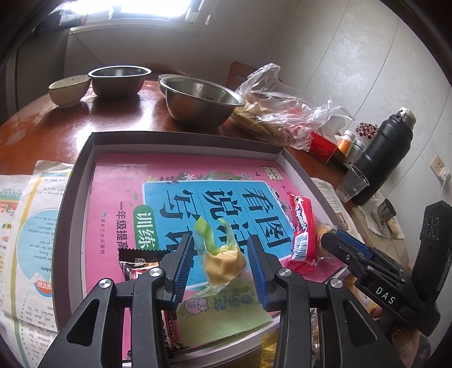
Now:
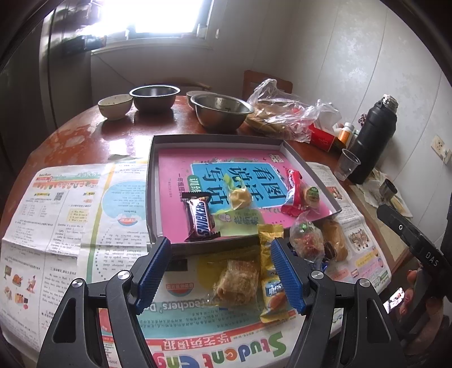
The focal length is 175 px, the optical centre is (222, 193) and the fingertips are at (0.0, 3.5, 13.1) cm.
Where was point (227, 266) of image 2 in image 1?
out of view
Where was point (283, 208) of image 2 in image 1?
[289, 264]
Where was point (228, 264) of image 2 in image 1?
out of view
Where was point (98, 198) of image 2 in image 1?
[14, 237]
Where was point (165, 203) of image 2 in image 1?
[93, 266]
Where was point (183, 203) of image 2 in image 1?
[122, 270]
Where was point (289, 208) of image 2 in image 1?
[299, 264]
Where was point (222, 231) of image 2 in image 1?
[193, 335]
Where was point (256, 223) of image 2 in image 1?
[250, 302]
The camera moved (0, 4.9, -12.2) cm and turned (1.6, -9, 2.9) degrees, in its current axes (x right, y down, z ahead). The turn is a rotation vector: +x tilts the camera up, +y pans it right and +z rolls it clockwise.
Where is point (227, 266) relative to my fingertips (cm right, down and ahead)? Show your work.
Match in image 1: out of view, so can't triangulate
Estimated depth ≈ 17.0 cm
Right of the camera ≈ 0.5 cm
Down from the camera ≈ 7.5 cm
Offset = (right, down, depth) - fingertips = (0.5, 7.5, 17.0) - (0.0, 3.5, 13.1) = (0.5, 4.0, 3.9) cm
Between the fingers? no
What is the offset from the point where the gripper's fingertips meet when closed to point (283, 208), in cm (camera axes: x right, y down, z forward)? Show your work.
Match in image 1: (289, 264)
Lens distortion: too large to triangulate
Estimated depth ≈ 26.5 cm
Right of the camera ≈ 9.6 cm
Down from the camera ≈ 2.3 cm
Offset = (right, down, depth) - fingertips = (9.6, 2.3, 26.5) - (0.0, 3.5, 13.1) = (9.6, -1.2, 13.4) cm
Between the fingers? no
